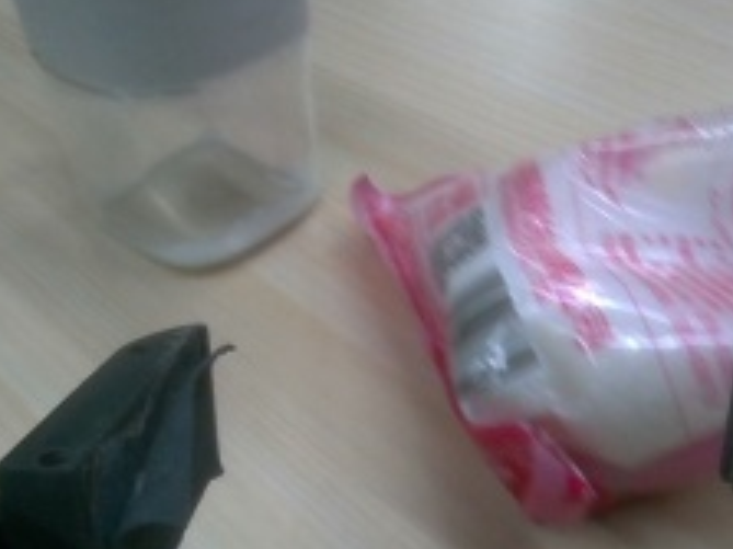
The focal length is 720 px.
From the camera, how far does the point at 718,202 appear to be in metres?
0.185

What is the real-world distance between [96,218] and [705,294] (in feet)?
0.674

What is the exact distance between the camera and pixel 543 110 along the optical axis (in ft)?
1.070

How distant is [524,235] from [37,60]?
150 millimetres

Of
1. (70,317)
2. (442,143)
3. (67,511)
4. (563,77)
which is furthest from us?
(563,77)

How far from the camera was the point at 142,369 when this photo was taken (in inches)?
3.27

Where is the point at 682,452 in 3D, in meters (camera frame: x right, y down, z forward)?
(0.067, 0.038, 0.147)

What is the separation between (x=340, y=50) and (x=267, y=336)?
0.197 m

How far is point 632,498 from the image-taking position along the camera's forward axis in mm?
178

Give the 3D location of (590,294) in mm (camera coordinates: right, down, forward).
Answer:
(49, 4, 153)

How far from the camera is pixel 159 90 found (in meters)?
0.198

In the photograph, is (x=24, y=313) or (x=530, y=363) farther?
(x=24, y=313)

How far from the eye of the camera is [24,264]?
0.249 metres

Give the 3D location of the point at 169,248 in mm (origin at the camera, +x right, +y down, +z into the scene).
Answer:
(-64, -8, 237)

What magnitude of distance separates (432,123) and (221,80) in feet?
0.431

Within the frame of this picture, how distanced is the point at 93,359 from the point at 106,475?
16.0 centimetres

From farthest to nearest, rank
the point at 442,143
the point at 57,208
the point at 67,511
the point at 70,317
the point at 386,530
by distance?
the point at 442,143, the point at 57,208, the point at 70,317, the point at 386,530, the point at 67,511

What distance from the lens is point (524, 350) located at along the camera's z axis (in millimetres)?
151

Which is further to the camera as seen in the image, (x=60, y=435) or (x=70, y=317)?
(x=70, y=317)

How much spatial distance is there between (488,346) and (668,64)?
27.0 centimetres

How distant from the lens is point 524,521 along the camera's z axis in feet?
0.573

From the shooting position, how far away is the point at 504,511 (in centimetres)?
17.7

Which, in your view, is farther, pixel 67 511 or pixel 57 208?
pixel 57 208
